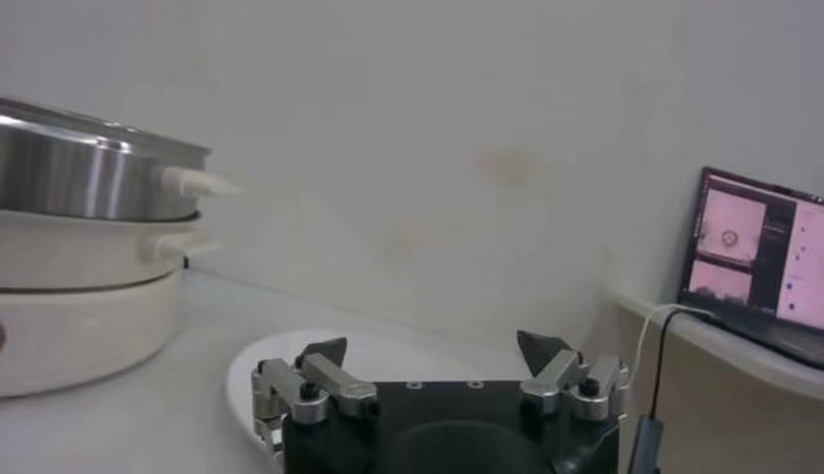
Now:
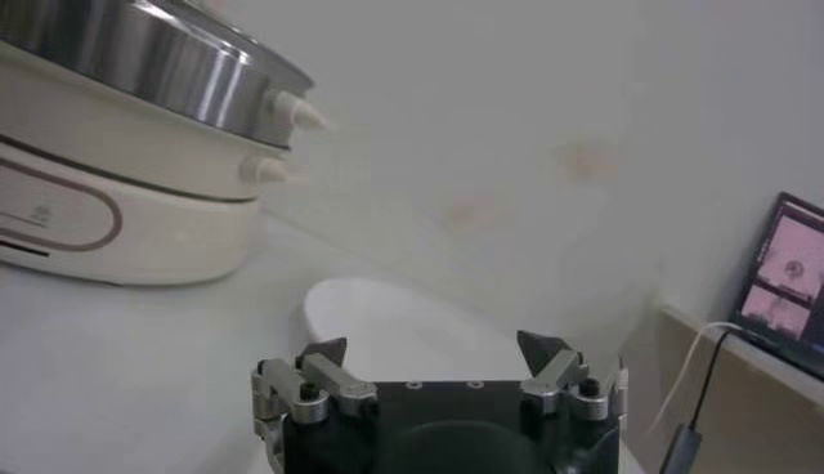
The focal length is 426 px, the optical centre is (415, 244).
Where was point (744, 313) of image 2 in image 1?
[692, 289]
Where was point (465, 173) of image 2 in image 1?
[400, 201]
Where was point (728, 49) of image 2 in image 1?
[626, 44]
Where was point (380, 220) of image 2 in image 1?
[325, 262]
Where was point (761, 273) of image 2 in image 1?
[700, 248]
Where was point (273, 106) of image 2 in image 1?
[160, 185]
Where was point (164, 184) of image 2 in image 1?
[55, 285]
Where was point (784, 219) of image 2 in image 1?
[712, 192]
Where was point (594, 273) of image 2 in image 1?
[544, 276]
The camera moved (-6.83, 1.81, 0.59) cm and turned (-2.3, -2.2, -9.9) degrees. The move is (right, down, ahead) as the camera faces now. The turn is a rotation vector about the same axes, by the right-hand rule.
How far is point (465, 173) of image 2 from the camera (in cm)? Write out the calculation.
In image 1: (400, 201)
Lens distortion: small
With the camera's turn undone = (400, 201) rotated by (2.3, 2.2, 9.9) degrees = (425, 183)
Shift in x = 425 - 465 = -40 px
Pixels from centre = 425 - 415 = 10 px
Depth = (focal length * move right - pixels from centre * move ahead) / shift = (426 * (-6.83) - 10 * 0.59) / (-40) = (-2909.58 - 5.9) / (-40) = -2915.48 / (-40) = 72.9 cm
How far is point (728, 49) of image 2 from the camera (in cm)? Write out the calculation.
In image 1: (626, 44)
Lens distortion: small
With the camera's turn undone = (626, 44) rotated by (2.3, 2.2, 9.9) degrees = (685, 61)
Shift in x = 685 - 728 = -43 px
Pixels from centre = 685 - 415 = 270 px
Depth = (focal length * move right - pixels from centre * move ahead) / shift = (426 * (-6.83) - 270 * 0.59) / (-43) = (-2909.58 - 159.3) / (-43) = -3068.88 / (-43) = 71.4 cm
